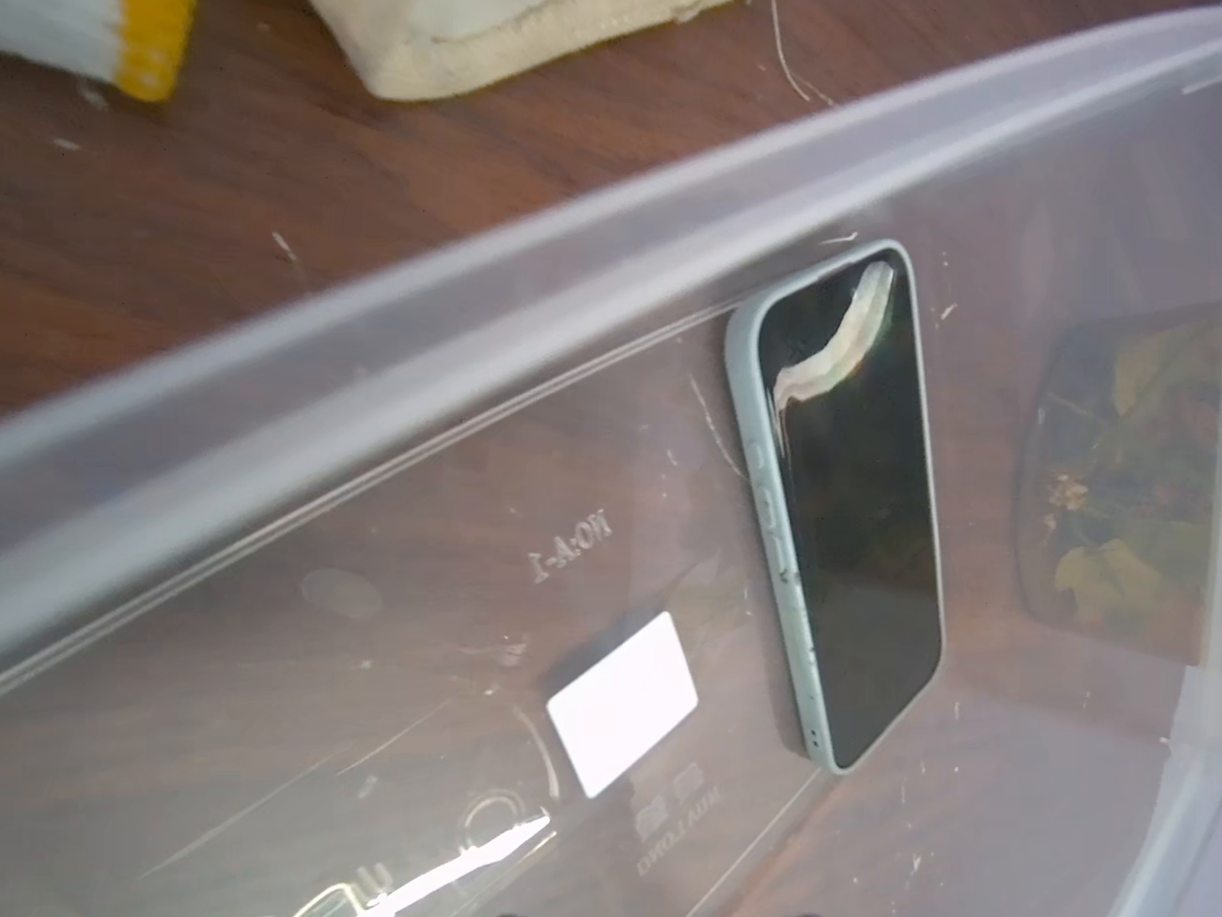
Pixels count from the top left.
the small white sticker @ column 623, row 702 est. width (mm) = 41
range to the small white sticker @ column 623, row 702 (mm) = 176
